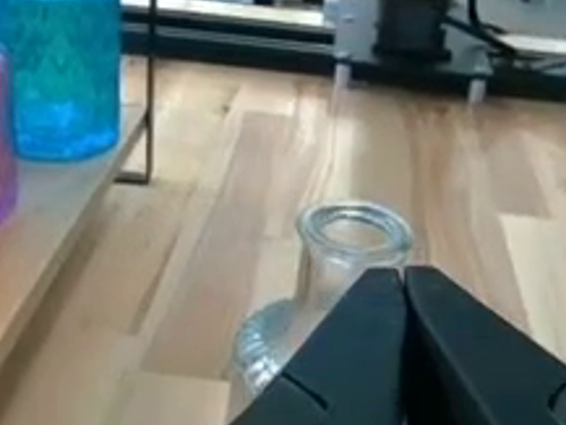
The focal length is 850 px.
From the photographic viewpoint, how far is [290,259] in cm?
43.8

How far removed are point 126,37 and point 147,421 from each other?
1.422 ft

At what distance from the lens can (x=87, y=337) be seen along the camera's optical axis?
0.370m

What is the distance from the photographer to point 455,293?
95 mm

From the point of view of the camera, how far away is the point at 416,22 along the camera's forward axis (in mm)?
669

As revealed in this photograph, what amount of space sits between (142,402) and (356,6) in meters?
0.509

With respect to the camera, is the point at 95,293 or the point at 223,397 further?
the point at 95,293

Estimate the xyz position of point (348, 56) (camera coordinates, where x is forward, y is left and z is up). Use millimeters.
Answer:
(668, -52, 125)

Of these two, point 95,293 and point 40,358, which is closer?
point 40,358

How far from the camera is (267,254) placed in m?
0.441

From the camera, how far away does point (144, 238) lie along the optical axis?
0.446 meters

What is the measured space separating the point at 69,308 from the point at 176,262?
0.200 feet

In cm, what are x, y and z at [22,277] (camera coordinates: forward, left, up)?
(32.9, 9.9, -2.4)

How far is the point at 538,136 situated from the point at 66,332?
1.268 feet

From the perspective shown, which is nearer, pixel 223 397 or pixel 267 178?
pixel 223 397

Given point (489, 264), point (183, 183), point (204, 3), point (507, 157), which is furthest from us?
point (204, 3)

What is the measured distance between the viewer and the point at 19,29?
38.9 centimetres

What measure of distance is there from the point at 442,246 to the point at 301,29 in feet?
1.079

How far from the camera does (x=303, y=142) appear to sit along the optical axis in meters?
0.570

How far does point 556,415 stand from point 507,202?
463 mm

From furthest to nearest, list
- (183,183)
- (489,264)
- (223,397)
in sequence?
(183,183)
(489,264)
(223,397)

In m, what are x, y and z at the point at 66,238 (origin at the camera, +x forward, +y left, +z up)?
(0.358, 0.089, -0.010)

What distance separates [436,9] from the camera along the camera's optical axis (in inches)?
26.08
